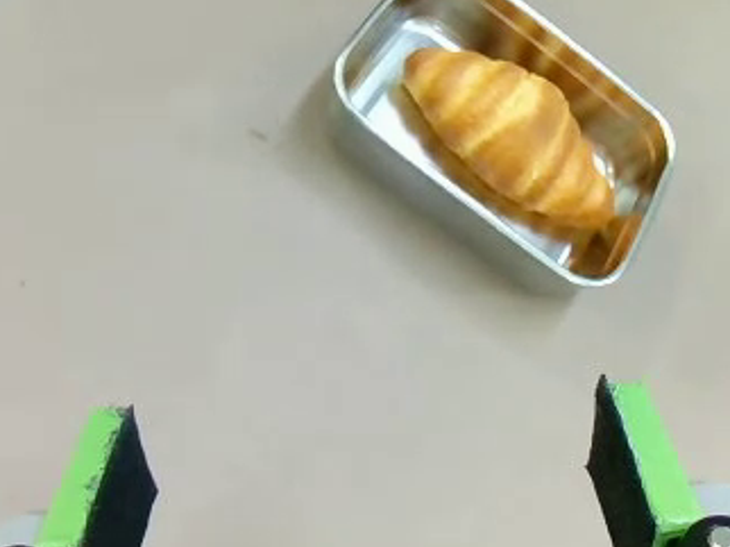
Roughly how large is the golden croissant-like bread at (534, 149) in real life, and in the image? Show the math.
Real size ≈ 14.0 cm
Edge pixels: (432, 47), (605, 221)
Size in pixels = sqrt((605 - 432)^2 + (221 - 47)^2) = 245 px
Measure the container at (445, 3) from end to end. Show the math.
Real size ≈ 19.1 cm
Edge pixels: (366, 23), (641, 238)
Size in pixels = sqrt((641 - 366)^2 + (238 - 23)^2) = 349 px
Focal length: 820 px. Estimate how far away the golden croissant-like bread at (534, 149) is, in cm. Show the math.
Distance from the camera = focal length * real size / size in pixels = 820 * 14.0 / 245 = 46.9 cm
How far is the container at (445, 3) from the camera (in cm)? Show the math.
Distance from the camera = focal length * real size / size in pixels = 820 * 19.1 / 349 = 44.9 cm
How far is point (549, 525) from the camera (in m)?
0.404
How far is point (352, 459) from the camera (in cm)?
39.1
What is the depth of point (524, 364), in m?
0.435
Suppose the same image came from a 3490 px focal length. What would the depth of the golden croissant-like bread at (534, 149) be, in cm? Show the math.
Distance from the camera = focal length * real size / size in pixels = 3490 * 14.0 / 245 = 199.4 cm
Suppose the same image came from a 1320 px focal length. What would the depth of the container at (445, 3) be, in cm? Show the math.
Distance from the camera = focal length * real size / size in pixels = 1320 * 19.1 / 349 = 72.2 cm
